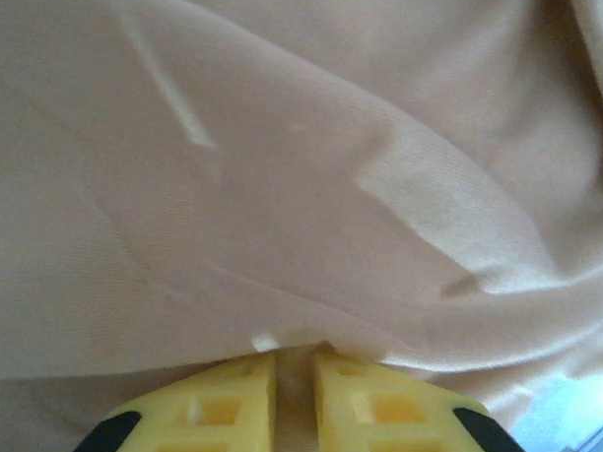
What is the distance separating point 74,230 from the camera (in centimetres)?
7.2

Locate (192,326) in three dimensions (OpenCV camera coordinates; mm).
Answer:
(-23, 21, 81)

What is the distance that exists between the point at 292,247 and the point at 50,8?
59mm

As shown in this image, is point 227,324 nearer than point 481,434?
No

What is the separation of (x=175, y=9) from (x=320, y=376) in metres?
0.07

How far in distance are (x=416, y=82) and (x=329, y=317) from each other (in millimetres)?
54

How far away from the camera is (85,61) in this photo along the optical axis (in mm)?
65

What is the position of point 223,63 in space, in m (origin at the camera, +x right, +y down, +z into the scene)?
(-0.014, -0.029, 0.068)

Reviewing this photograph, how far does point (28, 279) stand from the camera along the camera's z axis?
70 mm

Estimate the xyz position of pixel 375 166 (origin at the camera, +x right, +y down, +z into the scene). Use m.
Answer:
(0.015, -0.012, 0.081)

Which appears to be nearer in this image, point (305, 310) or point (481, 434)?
point (481, 434)

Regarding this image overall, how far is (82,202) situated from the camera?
0.07 meters

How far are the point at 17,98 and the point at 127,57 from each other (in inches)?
0.77

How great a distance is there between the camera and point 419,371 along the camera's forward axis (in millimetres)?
103

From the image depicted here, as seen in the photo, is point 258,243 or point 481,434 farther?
point 258,243

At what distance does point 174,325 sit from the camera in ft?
0.27

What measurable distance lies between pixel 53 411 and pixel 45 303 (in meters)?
0.03

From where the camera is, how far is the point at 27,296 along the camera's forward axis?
0.07 m

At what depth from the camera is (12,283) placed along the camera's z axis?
69mm

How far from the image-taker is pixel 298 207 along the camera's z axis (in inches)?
3.15
